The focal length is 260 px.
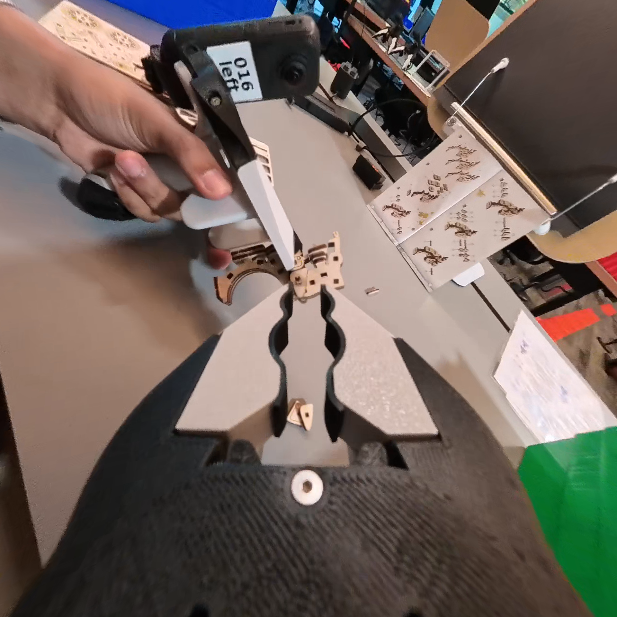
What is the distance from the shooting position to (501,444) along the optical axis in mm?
295

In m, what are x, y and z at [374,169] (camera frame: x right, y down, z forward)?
(0.115, -0.243, 0.452)

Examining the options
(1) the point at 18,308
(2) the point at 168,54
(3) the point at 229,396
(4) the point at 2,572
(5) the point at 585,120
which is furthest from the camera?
(5) the point at 585,120

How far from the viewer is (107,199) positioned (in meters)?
0.176

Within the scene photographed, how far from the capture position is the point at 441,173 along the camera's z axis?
380 millimetres

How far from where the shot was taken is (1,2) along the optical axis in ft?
0.448

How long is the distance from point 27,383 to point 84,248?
9.3cm

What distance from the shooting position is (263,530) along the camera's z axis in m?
0.044

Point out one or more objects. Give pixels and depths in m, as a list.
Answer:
- green bin [567, 500]: 0.211 m
- wooden model [320, 273]: 0.167 m
- bare table [83, 334]: 0.154 m
- parts sheets [460, 213]: 0.369 m

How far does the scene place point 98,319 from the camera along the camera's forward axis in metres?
0.162

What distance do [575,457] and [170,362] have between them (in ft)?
1.231

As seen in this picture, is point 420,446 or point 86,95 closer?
point 420,446

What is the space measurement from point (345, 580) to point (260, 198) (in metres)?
0.158

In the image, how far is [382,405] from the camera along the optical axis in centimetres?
7.0

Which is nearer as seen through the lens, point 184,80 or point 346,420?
point 346,420

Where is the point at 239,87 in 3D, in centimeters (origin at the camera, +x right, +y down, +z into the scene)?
(-5.4, -17.4, 20.3)

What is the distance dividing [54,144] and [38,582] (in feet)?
0.941

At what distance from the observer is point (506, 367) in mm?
389
